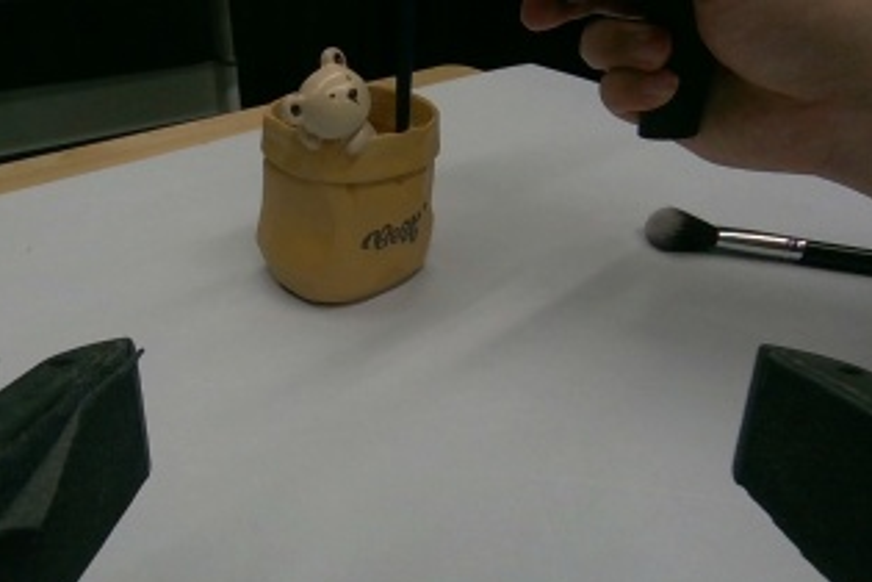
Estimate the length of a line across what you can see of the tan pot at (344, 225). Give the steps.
True size ≈ 7.4 cm
Opposite edges: (263, 189), (429, 198)
Size in pixels = sqrt((429 - 263)^2 + (198 - 189)^2) = 166 px
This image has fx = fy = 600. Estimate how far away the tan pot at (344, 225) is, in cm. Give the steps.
Distance = focal length * true size / size in pixels = 600 * 7.4 / 166 = 26.7 cm
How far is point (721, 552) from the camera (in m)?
0.19
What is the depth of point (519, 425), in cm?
22.6
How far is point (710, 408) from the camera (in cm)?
23.8
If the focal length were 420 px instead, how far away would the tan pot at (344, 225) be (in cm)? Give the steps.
Distance = focal length * true size / size in pixels = 420 * 7.4 / 166 = 18.7 cm
